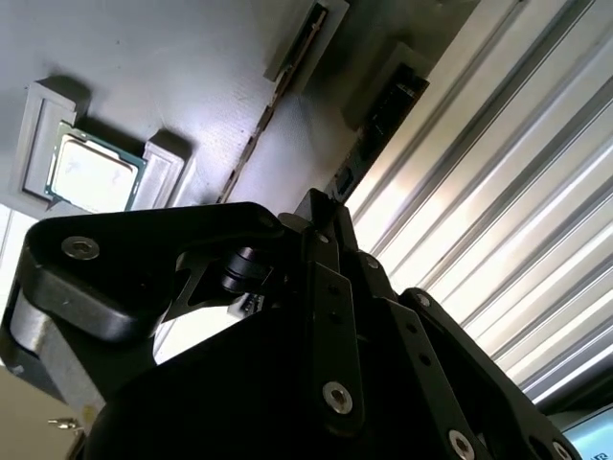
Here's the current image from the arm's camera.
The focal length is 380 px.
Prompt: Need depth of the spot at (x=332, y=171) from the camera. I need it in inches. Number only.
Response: 7.1

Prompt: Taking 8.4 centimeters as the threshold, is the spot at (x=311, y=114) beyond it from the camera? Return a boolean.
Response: true

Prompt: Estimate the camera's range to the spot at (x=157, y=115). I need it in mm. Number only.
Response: 166

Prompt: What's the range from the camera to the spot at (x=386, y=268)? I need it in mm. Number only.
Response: 214

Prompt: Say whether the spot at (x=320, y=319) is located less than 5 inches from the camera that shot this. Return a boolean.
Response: true

